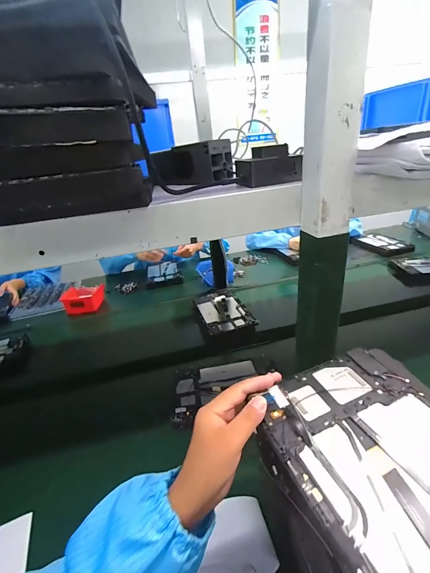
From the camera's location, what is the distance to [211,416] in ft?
0.85

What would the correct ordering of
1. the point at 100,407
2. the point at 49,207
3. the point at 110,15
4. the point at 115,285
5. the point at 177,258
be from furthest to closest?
1. the point at 177,258
2. the point at 115,285
3. the point at 100,407
4. the point at 49,207
5. the point at 110,15

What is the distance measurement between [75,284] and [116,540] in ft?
3.92

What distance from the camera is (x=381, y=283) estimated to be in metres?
1.12

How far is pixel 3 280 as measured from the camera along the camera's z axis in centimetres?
122.1

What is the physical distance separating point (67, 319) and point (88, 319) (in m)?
0.08

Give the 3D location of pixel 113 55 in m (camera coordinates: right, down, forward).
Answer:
(-0.075, -0.172, 0.215)

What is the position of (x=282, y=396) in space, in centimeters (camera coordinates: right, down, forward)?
(6.6, 10.6, 27.9)

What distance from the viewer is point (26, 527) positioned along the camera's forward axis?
0.45m

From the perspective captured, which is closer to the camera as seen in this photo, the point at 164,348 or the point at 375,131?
the point at 375,131

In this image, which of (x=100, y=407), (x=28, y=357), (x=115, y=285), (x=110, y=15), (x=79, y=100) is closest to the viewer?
(x=110, y=15)

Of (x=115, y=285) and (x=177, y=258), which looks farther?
(x=177, y=258)

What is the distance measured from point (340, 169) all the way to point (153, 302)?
3.152ft

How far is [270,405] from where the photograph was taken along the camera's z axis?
270 mm

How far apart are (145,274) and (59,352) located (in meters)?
0.46

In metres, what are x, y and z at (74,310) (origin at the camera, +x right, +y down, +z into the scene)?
(-0.498, 0.085, 1.025)

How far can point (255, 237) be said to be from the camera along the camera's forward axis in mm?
1472

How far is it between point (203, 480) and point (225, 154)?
0.42 metres

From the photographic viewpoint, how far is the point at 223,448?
242 mm

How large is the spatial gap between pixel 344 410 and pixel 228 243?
1275 mm

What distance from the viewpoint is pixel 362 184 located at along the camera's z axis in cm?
35.2

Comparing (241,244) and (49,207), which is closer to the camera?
(49,207)

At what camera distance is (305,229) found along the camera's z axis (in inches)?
13.65
